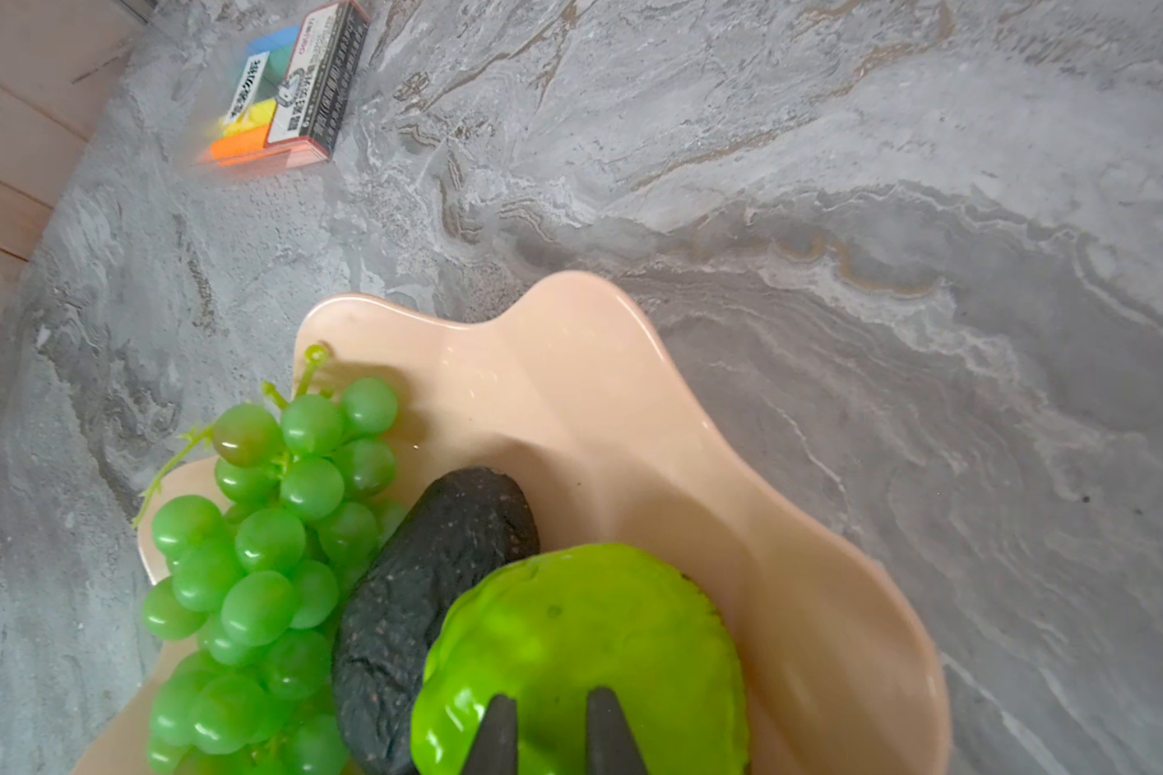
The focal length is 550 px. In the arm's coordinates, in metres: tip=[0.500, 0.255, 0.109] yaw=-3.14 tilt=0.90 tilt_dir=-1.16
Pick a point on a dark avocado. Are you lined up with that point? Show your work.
Dark avocado: at (465, 532)
Going straight down, the gripper lands at: (555, 725)
Error right in the picture ≈ -0.049 m
Error up in the picture ≈ 0.038 m
Picture right, in the arm's axes = (cos(yaw), sin(yaw)) = (cos(-3.14), sin(-3.14)) = (-1.000, -0.002)
Picture up, in the arm's axes = (-sin(yaw), cos(yaw)) = (0.002, -1.000)
Move = error right * picture right + error up * picture up = -0.049 * (-1.000, -0.002) + 0.038 * (0.002, -1.000) = (0.049, -0.038) m
Goal = tip + move = (0.500, 0.255) + (0.049, -0.038) = (0.549, 0.217) m
Length of the move = sqrt(0.049^2 + (-0.038)^2) = 0.062 m
Lined up (within 0.02 m)? 0.062 >= 0.02, so no
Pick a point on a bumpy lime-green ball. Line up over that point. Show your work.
Bumpy lime-green ball: at (586, 617)
Going straight down, the gripper lands at: (555, 725)
Error right in the picture ≈ 0.003 m
Error up in the picture ≈ 0.016 m
Picture right, in the arm's axes = (cos(yaw), sin(yaw)) = (cos(-3.14), sin(-3.14)) = (-1.000, -0.002)
Picture up, in the arm's axes = (-sin(yaw), cos(yaw)) = (0.002, -1.000)
Move = error right * picture right + error up * picture up = 0.003 * (-1.000, -0.002) + 0.016 * (0.002, -1.000) = (-0.003, -0.016) m
Goal = tip + move = (0.500, 0.255) + (-0.003, -0.016) = (0.497, 0.239) m
Length of the move = sqrt((-0.003)^2 + (-0.016)^2) = 0.016 m
Already lined up (within 0.02 m)? 0.016 < 0.02, so yes
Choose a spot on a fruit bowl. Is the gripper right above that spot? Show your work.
Fruit bowl: at (553, 394)
Going straight down, the gripper lands at: (555, 725)
Error right in the picture ≈ -0.025 m
Error up in the picture ≈ 0.077 m
Picture right, in the arm's axes = (cos(yaw), sin(yaw)) = (cos(-3.14), sin(-3.14)) = (-1.000, -0.002)
Picture up, in the arm's axes = (-sin(yaw), cos(yaw)) = (0.002, -1.000)
Move = error right * picture right + error up * picture up = -0.025 * (-1.000, -0.002) + 0.077 * (0.002, -1.000) = (0.025, -0.077) m
Goal = tip + move = (0.500, 0.255) + (0.025, -0.077) = (0.525, 0.178) m
Length of the move = sqrt(0.025^2 + (-0.077)^2) = 0.081 m
Lined up (within 0.02 m)? 0.081 >= 0.02, so no
